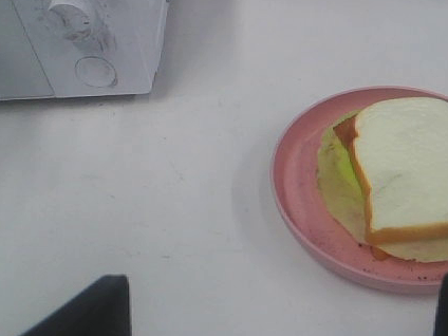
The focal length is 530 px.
how far sideways is the round button at pixel x=95, y=71 from the tool tip
[A] right: 167 millimeters
[B] left: 167 millimeters
B
What's the forward offset of the round button at pixel x=95, y=71 from the fingertips along the tool axis?
[A] 397 millimeters
[B] 228 millimeters
A
How far would the fingers have to move in a straight line to touch the pink plate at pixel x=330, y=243?
[A] 300 millimeters
[B] 546 millimeters
[C] 995 millimeters
[D] 1811 millimeters
A
Can you tell how far the white sliced-bread sandwich is from the camera?
[A] 803 millimeters
[B] 98 millimeters
[C] 198 millimeters
[D] 399 millimeters
D
Sideways move to line up with the white sliced-bread sandwich, please.
[A] right: 116 millimeters
[B] left: 116 millimeters
A
